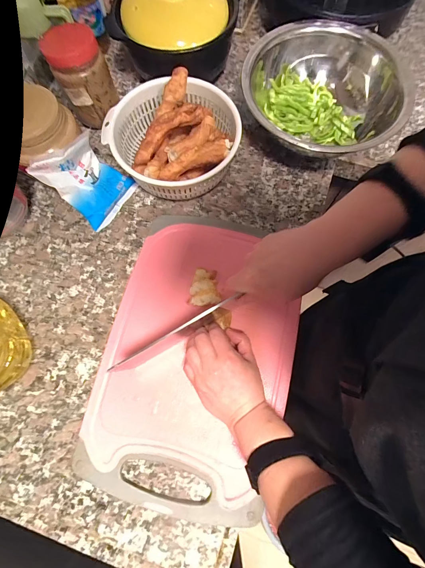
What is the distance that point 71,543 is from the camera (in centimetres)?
36.6

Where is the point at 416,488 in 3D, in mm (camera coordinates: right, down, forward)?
(114, 114, 159)

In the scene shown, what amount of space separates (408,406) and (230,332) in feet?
0.806

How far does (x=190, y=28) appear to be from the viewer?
1.651ft

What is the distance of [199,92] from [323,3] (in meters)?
0.267

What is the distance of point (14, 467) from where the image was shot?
1.294ft

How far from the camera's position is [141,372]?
0.417 m

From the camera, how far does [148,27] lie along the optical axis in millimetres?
503

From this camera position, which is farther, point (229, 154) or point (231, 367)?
point (229, 154)

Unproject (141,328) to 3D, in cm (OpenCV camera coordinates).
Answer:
(-10.9, 6.8, 43.4)

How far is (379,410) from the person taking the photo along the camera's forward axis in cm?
18.4

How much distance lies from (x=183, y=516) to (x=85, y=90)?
649 mm

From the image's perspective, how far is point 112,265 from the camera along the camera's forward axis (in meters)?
0.474

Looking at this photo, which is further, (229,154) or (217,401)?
(229,154)

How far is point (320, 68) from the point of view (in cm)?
54.3

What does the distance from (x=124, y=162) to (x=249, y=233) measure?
0.227 metres

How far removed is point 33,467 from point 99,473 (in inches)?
3.84

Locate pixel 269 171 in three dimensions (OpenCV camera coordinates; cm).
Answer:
(10.5, -20.7, 52.3)

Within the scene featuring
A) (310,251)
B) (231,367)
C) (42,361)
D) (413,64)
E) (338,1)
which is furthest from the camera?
(413,64)

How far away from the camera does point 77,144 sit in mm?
444

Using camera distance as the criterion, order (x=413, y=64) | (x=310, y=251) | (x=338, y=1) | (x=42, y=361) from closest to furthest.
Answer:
(x=310, y=251) → (x=42, y=361) → (x=338, y=1) → (x=413, y=64)

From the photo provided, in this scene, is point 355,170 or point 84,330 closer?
point 84,330

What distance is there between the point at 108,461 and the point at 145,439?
0.055 m
